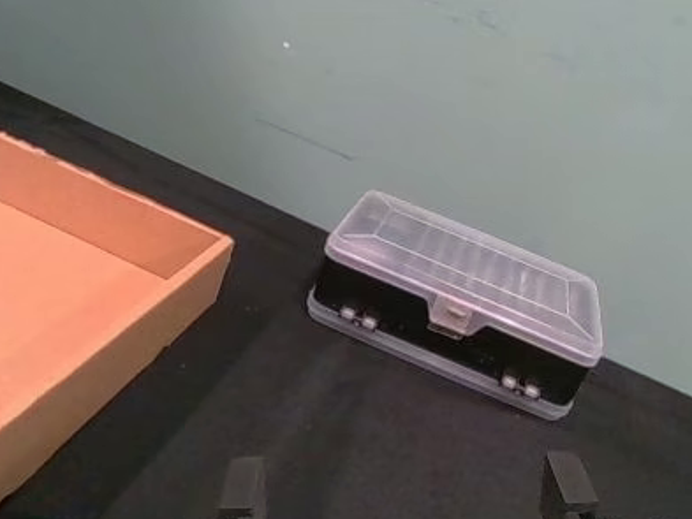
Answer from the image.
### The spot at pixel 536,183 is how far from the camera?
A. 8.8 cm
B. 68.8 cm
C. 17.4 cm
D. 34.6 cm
B. 68.8 cm

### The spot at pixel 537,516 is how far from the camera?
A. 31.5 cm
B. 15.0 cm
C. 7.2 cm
A. 31.5 cm

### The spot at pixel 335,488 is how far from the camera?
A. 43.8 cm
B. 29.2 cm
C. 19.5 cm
B. 29.2 cm

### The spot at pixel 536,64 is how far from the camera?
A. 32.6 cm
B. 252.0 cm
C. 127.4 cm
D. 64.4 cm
D. 64.4 cm

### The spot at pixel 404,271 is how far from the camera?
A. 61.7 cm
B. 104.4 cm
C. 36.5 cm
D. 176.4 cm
C. 36.5 cm

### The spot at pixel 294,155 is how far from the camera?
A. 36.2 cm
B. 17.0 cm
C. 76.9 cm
C. 76.9 cm

